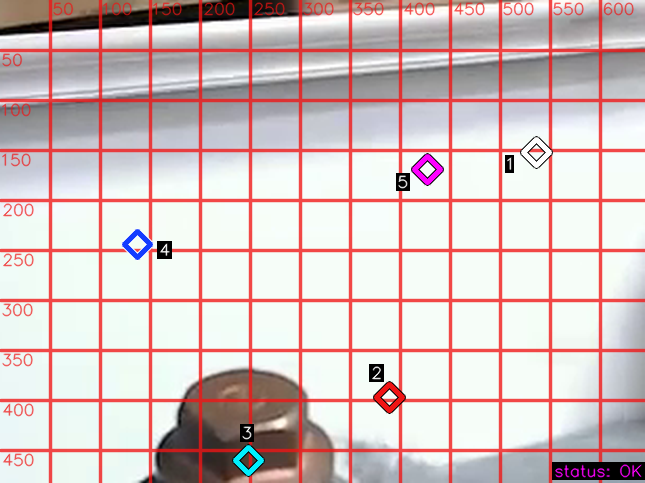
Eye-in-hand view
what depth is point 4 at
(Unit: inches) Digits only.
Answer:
18.8
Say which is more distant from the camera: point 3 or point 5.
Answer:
point 5
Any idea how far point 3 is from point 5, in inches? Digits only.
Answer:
17.8
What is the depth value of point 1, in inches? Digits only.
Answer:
23.1
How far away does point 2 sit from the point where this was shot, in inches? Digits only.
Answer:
21.8
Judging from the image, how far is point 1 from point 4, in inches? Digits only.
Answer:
10.0
